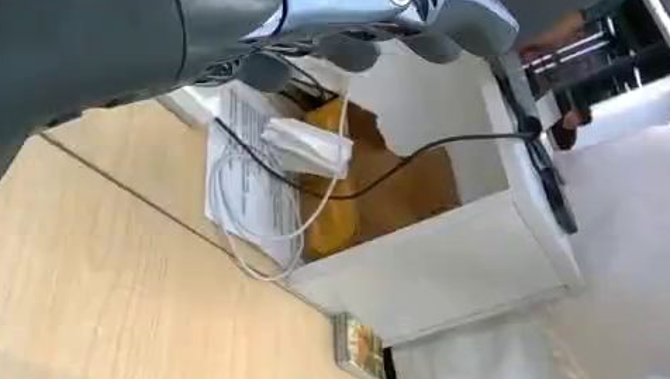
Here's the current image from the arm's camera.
- What's the depth to the spot at column 636, row 212? Reply in plain English.
- 0.67 metres or so.
- How far off is the spot at column 604, row 266 from the spot at column 314, row 152? Reply in plain English.
- Around 0.34 metres, point to point.
- Looking at this photo, what's the depth of the spot at column 587, row 323? Reply in plain English.
- The camera is 0.67 metres from the spot at column 587, row 323.
- please estimate depth for the spot at column 314, row 152
Reply in plain English.
- That's 0.64 metres.
